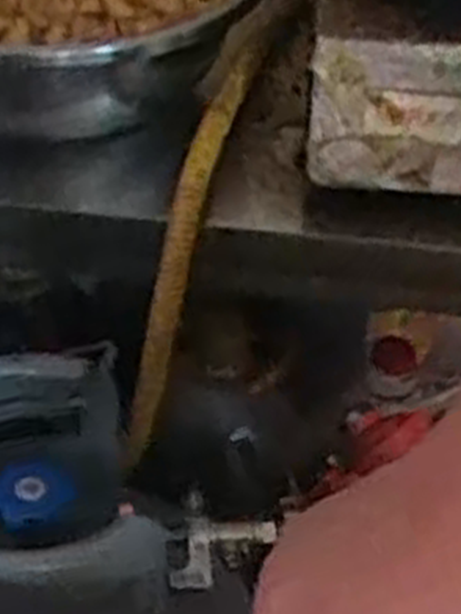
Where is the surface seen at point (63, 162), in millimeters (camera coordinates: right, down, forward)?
(-107, -92, 774)

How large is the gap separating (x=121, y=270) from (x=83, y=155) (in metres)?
0.083

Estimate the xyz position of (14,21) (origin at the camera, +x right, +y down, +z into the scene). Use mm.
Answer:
(-139, -185, 788)

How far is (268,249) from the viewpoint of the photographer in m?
0.755

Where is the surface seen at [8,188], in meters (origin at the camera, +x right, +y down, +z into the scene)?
(-0.139, -0.074, 0.758)

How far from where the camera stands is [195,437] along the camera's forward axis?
3.548 ft

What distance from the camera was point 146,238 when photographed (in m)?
0.780

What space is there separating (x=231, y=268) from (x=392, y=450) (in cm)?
19.8

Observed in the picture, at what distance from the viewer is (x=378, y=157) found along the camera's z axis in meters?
0.740

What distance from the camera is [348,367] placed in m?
1.050

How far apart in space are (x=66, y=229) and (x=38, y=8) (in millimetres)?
148

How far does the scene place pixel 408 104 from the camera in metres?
0.730

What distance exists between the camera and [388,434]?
866 mm

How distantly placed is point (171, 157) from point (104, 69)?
102 mm

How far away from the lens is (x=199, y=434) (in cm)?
108.2

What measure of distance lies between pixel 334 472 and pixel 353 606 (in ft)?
1.713

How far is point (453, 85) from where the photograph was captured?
28.63 inches
